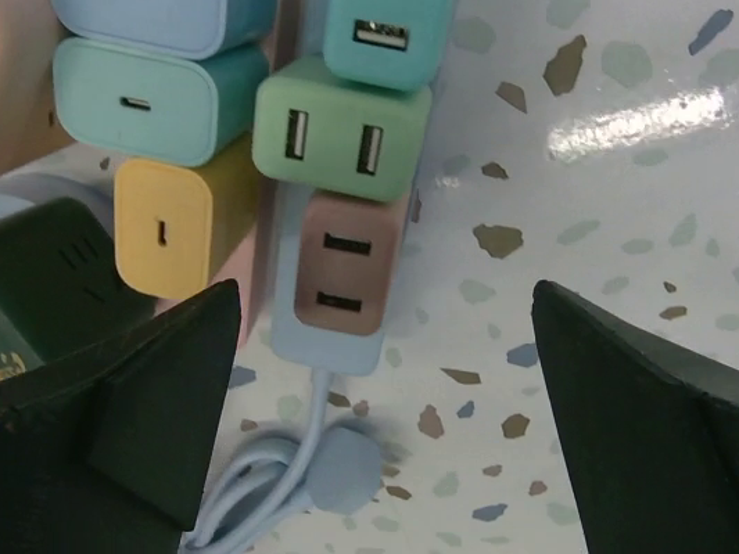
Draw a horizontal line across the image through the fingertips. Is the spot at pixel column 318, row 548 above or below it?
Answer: below
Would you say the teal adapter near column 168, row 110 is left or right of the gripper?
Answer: left
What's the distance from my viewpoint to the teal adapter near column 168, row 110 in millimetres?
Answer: 135 mm
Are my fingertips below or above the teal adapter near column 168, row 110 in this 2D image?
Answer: below
